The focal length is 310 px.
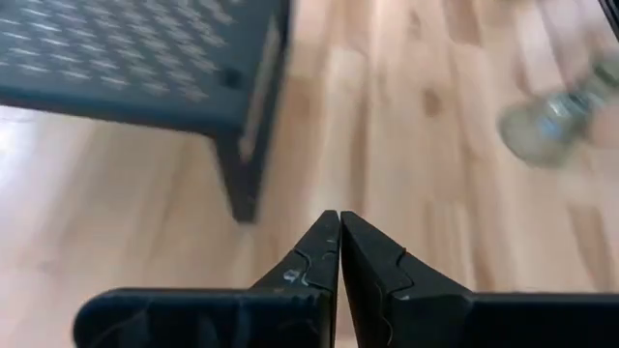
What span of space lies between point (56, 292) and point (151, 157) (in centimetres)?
11.5

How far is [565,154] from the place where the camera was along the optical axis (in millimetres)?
300

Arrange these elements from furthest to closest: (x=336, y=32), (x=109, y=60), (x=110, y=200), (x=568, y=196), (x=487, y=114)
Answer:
(x=336, y=32) → (x=487, y=114) → (x=568, y=196) → (x=110, y=200) → (x=109, y=60)

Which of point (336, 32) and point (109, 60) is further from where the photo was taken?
point (336, 32)

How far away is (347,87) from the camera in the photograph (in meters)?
0.32

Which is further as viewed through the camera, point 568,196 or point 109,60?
point 568,196

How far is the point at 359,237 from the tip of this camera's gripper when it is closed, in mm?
27

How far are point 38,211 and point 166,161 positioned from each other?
9.7cm

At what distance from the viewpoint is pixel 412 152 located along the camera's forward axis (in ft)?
0.94

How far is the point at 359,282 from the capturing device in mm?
80

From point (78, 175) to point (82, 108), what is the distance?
0.526 feet

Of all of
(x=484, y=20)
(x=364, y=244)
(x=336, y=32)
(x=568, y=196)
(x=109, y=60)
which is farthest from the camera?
(x=484, y=20)

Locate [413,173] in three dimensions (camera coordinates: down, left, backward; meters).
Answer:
(-0.004, -0.090, -0.277)

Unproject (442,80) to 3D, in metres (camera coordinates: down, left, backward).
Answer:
(-0.103, -0.139, -0.331)

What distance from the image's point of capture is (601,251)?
0.851 ft

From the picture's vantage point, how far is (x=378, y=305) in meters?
0.07

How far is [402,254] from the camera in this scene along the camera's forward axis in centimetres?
7.2

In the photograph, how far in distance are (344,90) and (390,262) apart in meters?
0.27

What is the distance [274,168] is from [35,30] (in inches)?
6.63

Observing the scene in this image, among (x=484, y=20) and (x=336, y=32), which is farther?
(x=484, y=20)

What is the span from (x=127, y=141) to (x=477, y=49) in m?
0.38

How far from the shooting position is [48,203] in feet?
0.77

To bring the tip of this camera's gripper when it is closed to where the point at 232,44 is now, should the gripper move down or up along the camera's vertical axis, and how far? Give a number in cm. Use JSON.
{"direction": "up", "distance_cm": 7.9}

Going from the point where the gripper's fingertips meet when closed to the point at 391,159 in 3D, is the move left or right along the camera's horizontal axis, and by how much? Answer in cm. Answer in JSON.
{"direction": "right", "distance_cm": 6.1}

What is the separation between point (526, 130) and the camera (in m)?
0.29

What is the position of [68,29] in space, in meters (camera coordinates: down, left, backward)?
(-0.065, 0.107, -0.136)

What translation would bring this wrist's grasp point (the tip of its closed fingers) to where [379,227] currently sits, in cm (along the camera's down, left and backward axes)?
(2.1, -4.4, -14.2)
